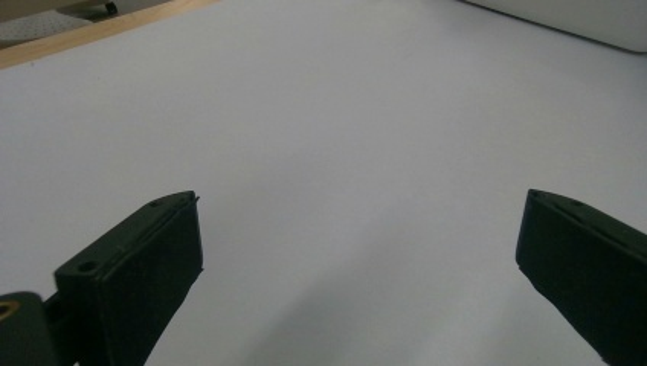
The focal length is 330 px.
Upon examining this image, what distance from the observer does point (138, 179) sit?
0.196 metres

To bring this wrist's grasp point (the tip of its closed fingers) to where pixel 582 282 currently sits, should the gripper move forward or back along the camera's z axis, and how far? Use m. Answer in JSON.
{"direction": "back", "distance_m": 0.043}

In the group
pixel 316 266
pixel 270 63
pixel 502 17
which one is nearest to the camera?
pixel 316 266

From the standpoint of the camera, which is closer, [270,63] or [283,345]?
[283,345]

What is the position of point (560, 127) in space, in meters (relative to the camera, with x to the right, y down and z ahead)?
(0.164, -0.039, 0.228)

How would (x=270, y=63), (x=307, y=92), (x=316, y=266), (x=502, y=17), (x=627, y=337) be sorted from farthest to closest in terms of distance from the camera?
(x=502, y=17)
(x=270, y=63)
(x=307, y=92)
(x=316, y=266)
(x=627, y=337)

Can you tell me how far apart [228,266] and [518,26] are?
0.354m

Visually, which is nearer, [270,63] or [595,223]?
[595,223]

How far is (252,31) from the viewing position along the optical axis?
0.321m

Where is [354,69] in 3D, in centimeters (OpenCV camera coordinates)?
(2.6, -9.5, 27.6)

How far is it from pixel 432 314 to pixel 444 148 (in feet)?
0.361

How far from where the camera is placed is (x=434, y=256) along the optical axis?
0.163 m

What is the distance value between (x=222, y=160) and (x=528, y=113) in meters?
0.217

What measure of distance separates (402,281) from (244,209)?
90 millimetres

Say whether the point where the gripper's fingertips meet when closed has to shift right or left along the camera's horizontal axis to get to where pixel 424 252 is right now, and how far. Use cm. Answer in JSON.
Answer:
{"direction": "right", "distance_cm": 4.1}

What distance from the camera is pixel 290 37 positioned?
12.33 inches

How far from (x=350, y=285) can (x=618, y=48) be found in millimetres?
341

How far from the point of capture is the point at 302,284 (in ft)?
0.503

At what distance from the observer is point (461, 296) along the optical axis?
15.0 centimetres

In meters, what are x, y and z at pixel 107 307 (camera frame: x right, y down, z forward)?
(-0.038, 0.022, 0.058)

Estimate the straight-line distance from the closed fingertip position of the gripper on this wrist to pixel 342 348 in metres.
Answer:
0.064

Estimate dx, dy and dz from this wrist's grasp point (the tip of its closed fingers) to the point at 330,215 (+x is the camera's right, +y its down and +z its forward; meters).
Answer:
(-0.006, 0.010, 0.066)

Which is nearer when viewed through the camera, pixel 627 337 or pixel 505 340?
pixel 627 337

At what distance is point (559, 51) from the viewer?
0.297 metres

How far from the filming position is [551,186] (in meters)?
0.192

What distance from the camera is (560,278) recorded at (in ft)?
0.251

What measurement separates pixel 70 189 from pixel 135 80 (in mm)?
115
